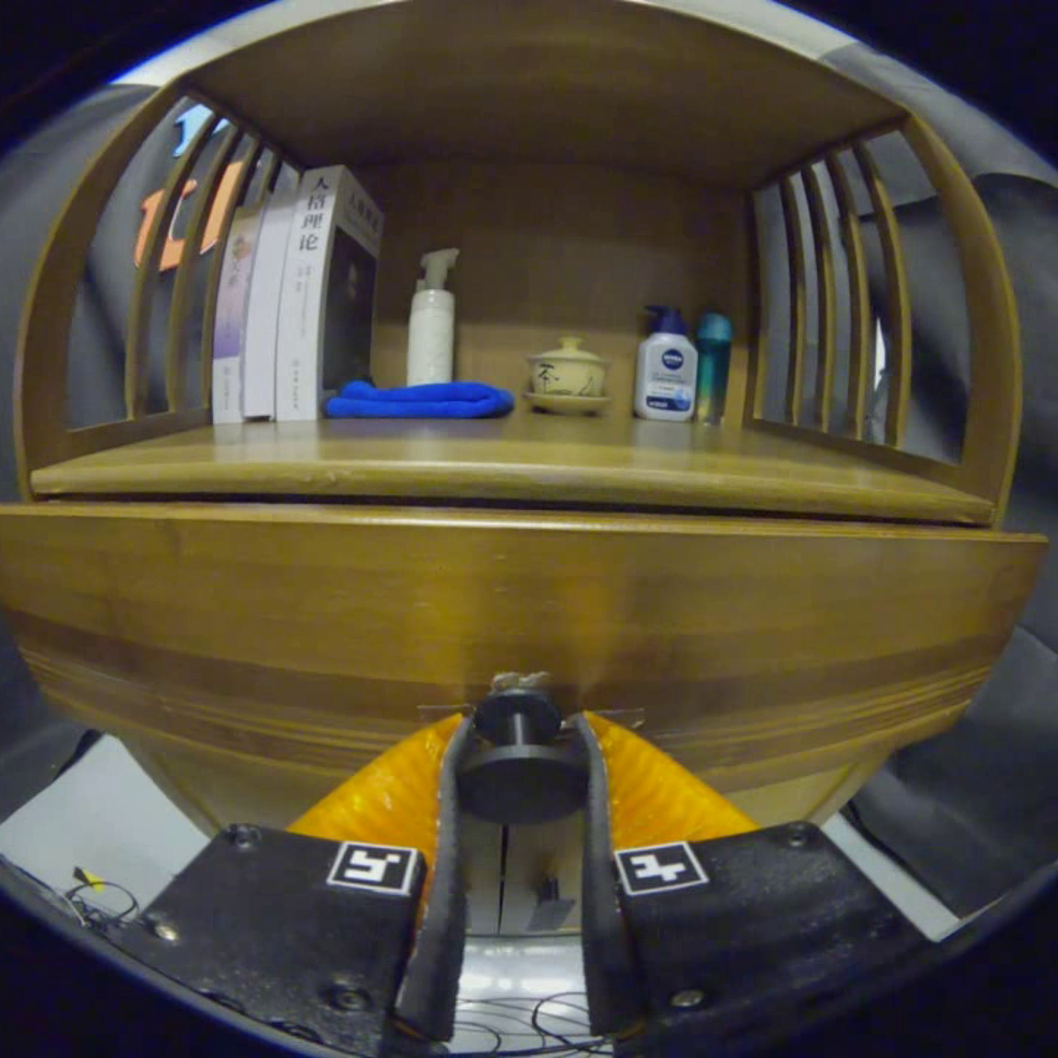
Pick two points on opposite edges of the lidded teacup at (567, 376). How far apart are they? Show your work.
Actual size ≈ 6.9 cm
Endpoints: (529, 376), (606, 376)
Size in pixels = 606 − 529 = 77 px
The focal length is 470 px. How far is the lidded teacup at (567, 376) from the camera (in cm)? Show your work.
Distance from the camera = focal length × actual size ÷ size in pixels = 470 × 6.9 ÷ 77 = 42.1 cm
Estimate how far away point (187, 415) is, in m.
0.287
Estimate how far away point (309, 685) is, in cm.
14.6
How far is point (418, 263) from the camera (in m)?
0.414
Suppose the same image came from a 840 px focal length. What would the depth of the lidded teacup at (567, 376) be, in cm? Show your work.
Distance from the camera = focal length × actual size ÷ size in pixels = 840 × 6.9 ÷ 77 = 75.3 cm
